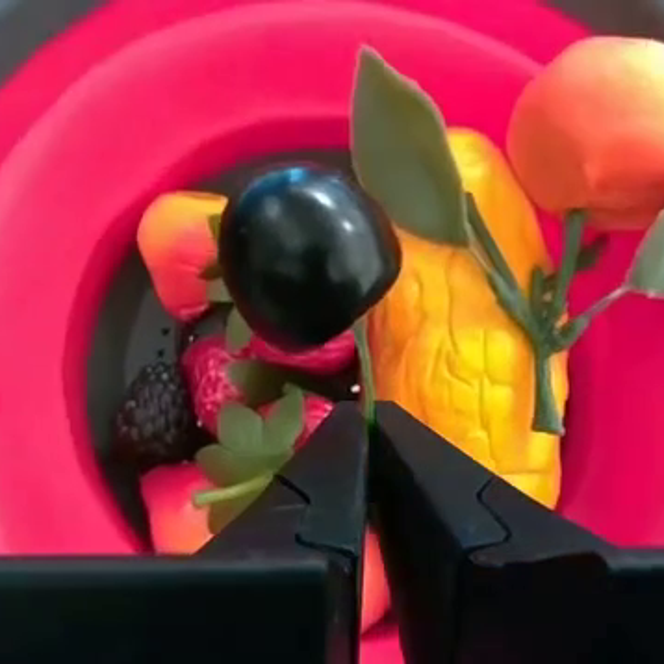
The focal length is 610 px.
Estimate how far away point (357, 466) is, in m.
0.079
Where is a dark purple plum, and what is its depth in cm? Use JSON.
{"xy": [306, 251], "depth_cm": 8.6}
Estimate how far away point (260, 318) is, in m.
0.092
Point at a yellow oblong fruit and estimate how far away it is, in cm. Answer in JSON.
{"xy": [464, 353], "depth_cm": 12.9}
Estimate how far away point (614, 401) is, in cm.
14.8
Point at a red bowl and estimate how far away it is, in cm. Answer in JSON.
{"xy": [10, 242], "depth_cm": 13.6}
